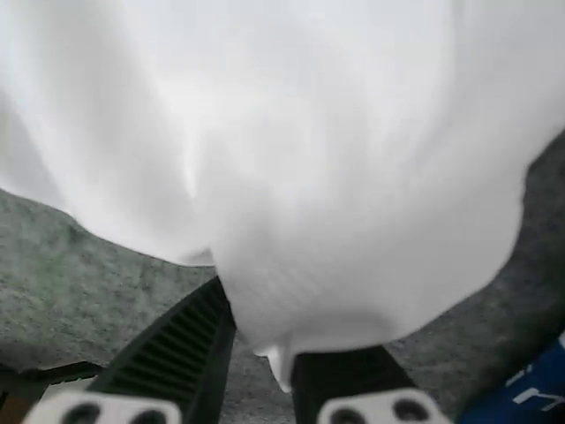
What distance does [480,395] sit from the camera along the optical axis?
15.5 centimetres

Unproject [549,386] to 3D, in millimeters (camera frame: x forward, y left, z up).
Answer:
(118, -77, -52)

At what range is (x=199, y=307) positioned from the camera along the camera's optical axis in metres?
0.105

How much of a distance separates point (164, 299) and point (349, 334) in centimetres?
7.9

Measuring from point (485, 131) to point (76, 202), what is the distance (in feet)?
0.357

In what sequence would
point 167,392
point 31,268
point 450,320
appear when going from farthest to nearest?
point 31,268
point 450,320
point 167,392

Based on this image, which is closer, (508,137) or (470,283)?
(508,137)

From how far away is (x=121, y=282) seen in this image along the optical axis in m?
0.147

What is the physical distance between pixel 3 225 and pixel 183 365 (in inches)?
3.77

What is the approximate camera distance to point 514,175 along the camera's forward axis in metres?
0.088

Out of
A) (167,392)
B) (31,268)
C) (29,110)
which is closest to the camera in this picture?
(167,392)

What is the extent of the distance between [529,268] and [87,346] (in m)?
0.185

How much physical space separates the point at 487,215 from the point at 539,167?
0.049ft

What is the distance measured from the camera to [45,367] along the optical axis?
21.5 centimetres

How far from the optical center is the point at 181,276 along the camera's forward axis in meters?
0.139

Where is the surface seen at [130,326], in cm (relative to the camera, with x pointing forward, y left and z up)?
(16.8, 6.8, -4.8)

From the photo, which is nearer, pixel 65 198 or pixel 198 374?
pixel 198 374

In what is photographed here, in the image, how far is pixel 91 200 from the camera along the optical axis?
4.53 inches

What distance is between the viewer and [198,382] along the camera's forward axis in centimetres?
8.3

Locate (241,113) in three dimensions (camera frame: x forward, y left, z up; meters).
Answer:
(0.092, 0.012, 0.023)

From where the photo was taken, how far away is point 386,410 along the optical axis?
7.3 cm

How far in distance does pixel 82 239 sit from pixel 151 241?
0.103ft
